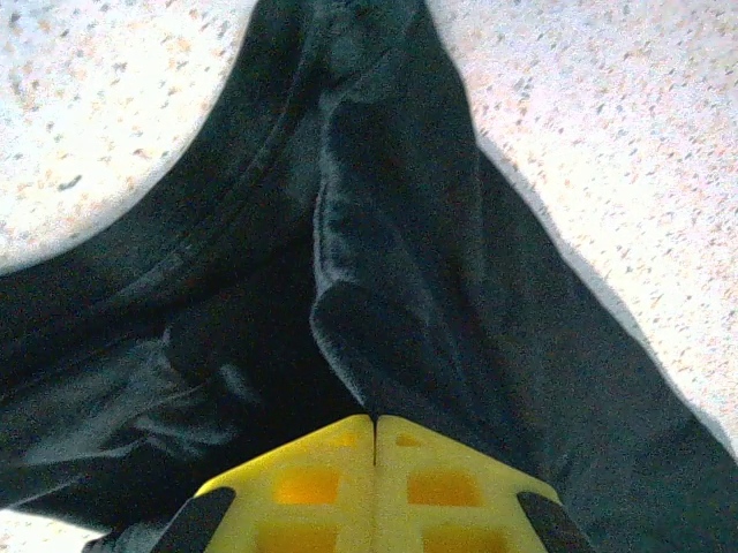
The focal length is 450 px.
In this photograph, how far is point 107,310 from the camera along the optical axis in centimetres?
15.8

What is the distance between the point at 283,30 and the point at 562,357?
0.640 ft

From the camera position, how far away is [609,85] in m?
0.190

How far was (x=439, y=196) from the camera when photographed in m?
0.181

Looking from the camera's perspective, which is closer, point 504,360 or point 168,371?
point 168,371

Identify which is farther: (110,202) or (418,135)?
(418,135)

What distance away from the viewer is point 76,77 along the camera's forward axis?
136mm

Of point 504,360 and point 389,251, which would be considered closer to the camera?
point 389,251

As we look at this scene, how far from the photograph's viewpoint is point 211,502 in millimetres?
59

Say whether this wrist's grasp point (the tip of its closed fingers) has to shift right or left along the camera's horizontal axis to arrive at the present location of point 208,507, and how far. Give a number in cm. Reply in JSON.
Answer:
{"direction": "left", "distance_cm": 2.2}

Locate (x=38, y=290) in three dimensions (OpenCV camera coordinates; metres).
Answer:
(-0.111, 0.005, 0.150)

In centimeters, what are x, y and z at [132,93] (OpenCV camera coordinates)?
(-7.5, -5.8, 14.1)

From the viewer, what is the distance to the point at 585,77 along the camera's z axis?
0.609ft

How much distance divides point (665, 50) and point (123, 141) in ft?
0.725

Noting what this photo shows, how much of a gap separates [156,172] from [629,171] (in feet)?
0.661

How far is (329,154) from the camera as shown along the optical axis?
157 millimetres

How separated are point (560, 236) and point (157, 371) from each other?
0.177m

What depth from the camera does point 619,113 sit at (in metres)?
0.196

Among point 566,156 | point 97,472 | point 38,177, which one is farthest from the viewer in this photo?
point 566,156

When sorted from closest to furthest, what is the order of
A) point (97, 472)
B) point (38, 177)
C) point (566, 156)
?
1. point (38, 177)
2. point (97, 472)
3. point (566, 156)

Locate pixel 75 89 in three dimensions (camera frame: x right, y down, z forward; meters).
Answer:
(-0.090, -0.058, 0.137)

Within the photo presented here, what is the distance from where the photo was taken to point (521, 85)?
179 millimetres

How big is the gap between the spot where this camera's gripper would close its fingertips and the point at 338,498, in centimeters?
3.3

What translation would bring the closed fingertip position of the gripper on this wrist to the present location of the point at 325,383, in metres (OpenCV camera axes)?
(-0.019, 0.009, 0.088)

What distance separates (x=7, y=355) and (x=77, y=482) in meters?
0.054

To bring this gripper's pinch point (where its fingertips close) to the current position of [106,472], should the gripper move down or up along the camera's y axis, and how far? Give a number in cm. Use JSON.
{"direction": "down", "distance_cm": 4.1}
